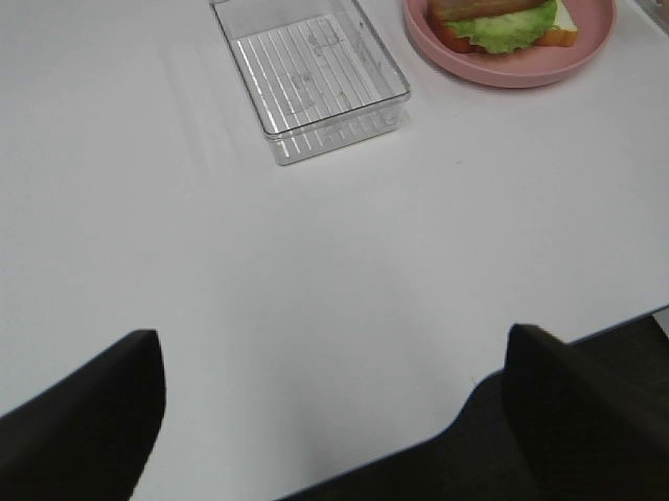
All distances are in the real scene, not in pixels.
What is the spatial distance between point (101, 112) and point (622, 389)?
51.1 centimetres

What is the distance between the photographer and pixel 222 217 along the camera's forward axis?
0.439 metres

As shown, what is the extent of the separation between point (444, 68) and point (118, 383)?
48.7 centimetres

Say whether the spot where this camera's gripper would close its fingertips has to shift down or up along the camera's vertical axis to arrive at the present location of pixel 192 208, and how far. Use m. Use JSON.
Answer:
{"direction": "up", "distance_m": 0.048}

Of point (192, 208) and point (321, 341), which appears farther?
point (192, 208)

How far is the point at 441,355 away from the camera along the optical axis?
1.234ft

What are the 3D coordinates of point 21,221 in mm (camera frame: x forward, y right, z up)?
(440, -263, 5)

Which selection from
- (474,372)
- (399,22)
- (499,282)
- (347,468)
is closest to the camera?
(347,468)

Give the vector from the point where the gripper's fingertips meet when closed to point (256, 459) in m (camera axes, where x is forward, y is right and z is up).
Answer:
(0.224, -0.050, -0.122)

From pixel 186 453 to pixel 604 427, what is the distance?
0.323m

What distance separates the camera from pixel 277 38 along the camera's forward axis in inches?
21.45

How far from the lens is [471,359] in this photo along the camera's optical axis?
37.5 cm

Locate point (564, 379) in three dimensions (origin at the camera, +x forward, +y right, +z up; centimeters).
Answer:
(9.4, 4.2, -2.7)

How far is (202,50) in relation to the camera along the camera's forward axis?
53.7cm

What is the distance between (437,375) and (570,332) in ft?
0.345

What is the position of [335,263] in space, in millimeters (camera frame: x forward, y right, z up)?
(415, 2, -29)

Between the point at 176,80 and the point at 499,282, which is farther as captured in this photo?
the point at 176,80

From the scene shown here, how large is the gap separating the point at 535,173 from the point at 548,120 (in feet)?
0.209

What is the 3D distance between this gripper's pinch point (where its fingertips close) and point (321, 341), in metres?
0.267

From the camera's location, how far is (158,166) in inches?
18.37

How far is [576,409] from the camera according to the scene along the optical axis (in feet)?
0.297

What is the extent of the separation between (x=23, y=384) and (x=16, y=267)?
99mm

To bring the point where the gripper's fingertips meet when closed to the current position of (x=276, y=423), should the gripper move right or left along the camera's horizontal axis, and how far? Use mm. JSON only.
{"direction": "left", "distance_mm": 38}

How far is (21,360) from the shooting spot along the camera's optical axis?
0.382m

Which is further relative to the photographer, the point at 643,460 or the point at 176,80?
the point at 176,80

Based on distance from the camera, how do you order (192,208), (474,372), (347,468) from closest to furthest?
(347,468) < (474,372) < (192,208)

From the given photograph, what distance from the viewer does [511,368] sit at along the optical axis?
11.6 centimetres
